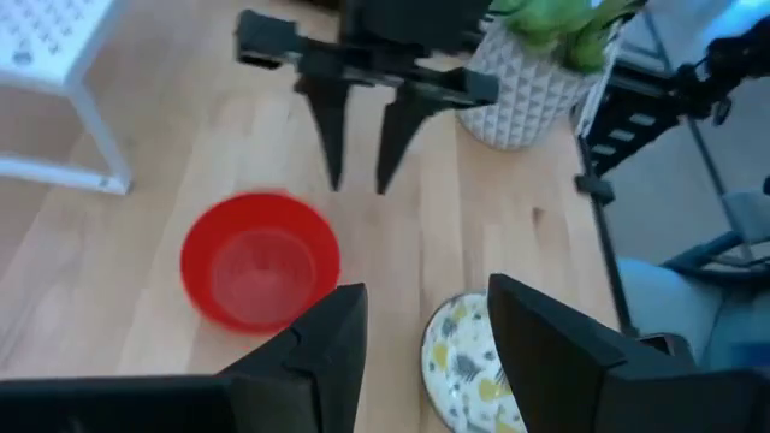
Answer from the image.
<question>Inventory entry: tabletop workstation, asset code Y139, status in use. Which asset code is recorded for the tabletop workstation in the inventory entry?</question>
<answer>The recorded asset code is Y139.</answer>
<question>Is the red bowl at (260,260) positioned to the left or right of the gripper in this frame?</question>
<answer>left</answer>
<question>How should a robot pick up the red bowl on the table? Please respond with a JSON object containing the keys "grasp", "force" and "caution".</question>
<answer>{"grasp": "pinch the rim with one finger inside and one outside", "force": "gentle", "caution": "keep the bowl level while lifting"}</answer>
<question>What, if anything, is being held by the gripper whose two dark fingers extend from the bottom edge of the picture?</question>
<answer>The gripper does not appear to be holding anything.</answer>
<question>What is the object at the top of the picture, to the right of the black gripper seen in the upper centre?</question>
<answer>A potted plant</answer>
